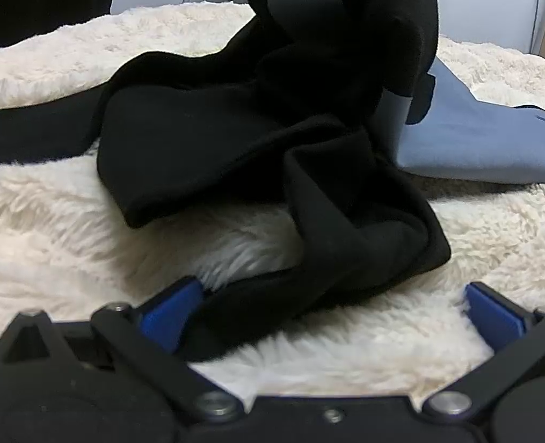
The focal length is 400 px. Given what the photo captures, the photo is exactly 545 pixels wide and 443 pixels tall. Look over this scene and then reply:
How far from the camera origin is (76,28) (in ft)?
1.370

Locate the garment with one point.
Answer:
[271, 120]

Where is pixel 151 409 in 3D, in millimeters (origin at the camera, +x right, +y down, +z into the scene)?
(-20, 30, 57)

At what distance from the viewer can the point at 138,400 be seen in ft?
0.193

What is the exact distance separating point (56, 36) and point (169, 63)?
0.280 meters

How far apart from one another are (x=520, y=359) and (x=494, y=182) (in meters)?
0.151

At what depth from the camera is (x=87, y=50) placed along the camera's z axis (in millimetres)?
360

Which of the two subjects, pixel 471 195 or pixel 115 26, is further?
pixel 115 26

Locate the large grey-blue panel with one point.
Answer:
(513, 146)

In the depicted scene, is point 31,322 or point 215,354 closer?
point 31,322

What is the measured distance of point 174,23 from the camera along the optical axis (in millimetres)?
493

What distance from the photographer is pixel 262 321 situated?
107 millimetres

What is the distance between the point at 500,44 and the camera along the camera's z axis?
1309 millimetres

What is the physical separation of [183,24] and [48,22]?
50.47 inches

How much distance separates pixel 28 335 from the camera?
3.16 inches

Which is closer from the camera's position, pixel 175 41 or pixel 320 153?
pixel 320 153

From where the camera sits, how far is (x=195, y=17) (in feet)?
1.769

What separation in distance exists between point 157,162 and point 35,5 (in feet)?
5.427

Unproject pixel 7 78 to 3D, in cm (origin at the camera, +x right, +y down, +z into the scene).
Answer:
(-23.8, -11.6, 27.6)
